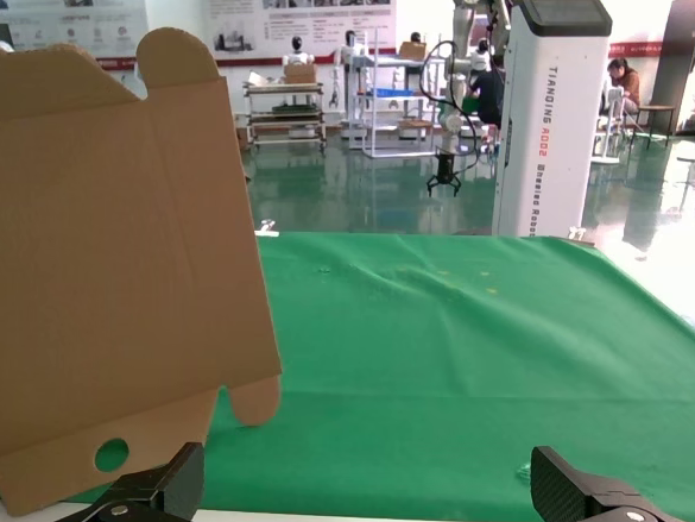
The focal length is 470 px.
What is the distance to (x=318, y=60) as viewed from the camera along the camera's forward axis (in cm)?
349.3

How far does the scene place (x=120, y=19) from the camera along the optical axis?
350.4 cm

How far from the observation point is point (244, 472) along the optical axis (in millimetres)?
320

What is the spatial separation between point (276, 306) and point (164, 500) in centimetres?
39.7

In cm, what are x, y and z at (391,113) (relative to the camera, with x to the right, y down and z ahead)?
(28.7, -96.0, 304.1)

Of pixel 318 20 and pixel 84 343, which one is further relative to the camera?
pixel 318 20

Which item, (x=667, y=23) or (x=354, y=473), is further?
(x=667, y=23)

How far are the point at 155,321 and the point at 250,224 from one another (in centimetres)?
8.8

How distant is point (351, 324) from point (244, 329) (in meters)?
0.179

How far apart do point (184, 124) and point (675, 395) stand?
1.413 ft

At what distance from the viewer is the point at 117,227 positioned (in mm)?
272

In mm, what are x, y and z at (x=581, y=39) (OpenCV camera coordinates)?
(574, -543, 1132)

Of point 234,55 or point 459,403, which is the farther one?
point 234,55

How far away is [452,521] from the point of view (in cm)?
28.8

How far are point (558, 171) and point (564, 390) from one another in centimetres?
102.0

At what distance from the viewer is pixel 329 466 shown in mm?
324

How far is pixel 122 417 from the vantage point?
321 mm

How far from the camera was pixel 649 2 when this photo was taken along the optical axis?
137.08 inches

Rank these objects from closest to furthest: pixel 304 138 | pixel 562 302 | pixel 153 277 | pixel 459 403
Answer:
pixel 153 277 → pixel 459 403 → pixel 562 302 → pixel 304 138

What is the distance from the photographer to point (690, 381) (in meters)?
0.399

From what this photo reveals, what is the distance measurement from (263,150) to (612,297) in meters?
2.973

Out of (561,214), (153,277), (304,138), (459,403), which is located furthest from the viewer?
(304,138)

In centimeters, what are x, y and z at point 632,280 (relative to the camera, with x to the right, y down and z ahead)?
(34.7, 2.3, 55.8)
